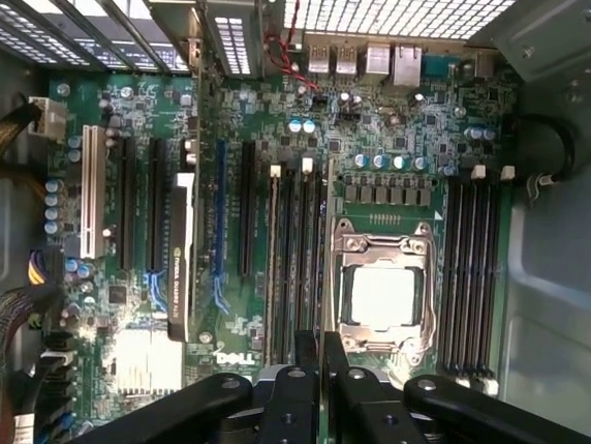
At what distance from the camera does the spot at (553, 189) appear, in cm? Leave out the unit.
25.6

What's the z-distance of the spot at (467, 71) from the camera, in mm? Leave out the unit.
277

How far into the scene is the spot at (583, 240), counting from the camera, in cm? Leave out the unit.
23.0

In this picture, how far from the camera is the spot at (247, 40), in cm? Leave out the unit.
20.4

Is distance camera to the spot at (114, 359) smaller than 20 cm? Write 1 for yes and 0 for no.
0

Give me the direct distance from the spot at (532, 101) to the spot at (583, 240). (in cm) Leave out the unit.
9.9

